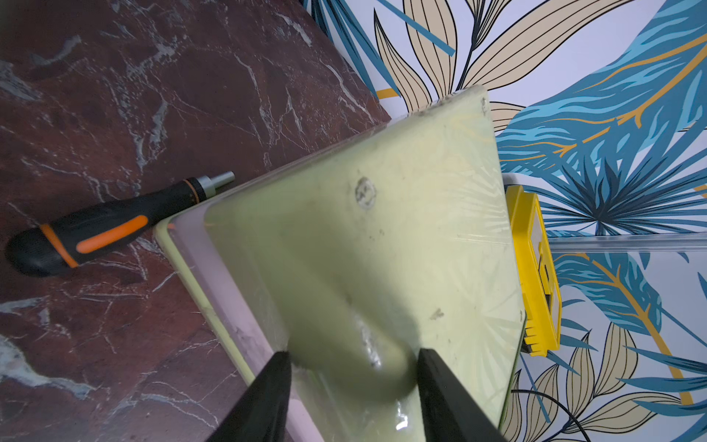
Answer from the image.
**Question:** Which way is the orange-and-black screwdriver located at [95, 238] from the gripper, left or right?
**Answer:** It's left for the orange-and-black screwdriver located at [95, 238].

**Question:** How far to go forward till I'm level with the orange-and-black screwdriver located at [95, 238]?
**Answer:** 8.7 cm in the pointing direction.

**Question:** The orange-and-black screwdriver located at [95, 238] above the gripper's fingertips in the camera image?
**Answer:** Yes.

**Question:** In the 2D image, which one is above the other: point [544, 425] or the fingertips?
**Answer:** The fingertips appear above point [544, 425] in the 2D image.

